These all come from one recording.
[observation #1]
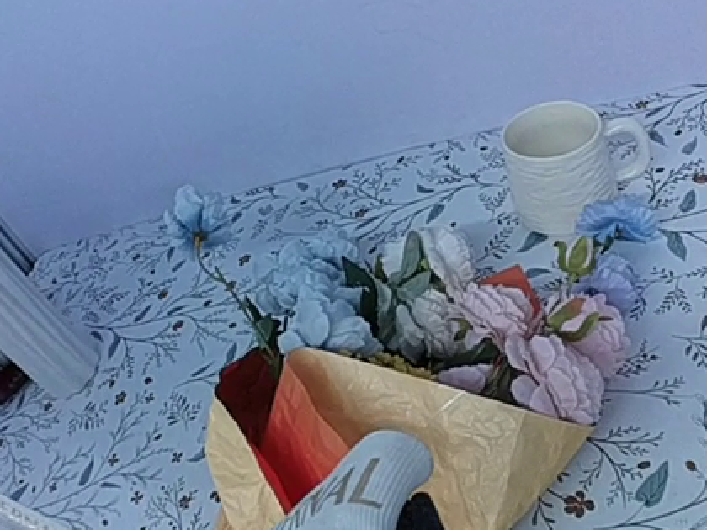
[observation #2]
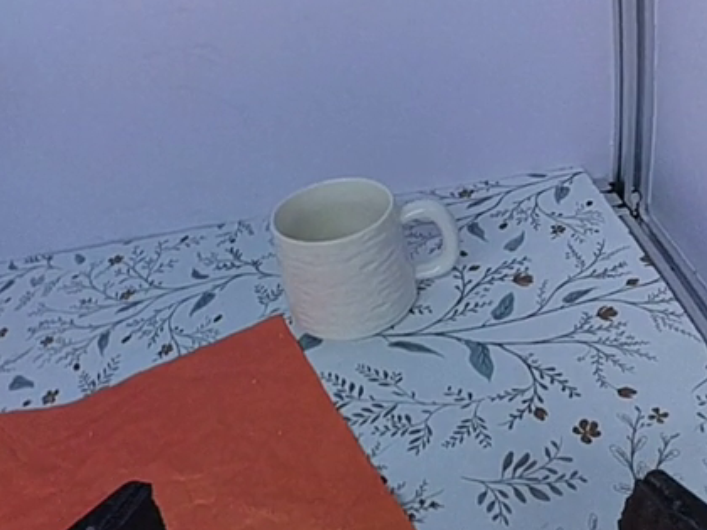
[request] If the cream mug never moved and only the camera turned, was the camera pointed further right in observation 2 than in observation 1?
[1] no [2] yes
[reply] [2] yes
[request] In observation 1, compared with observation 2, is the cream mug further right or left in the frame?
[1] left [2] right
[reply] [2] right
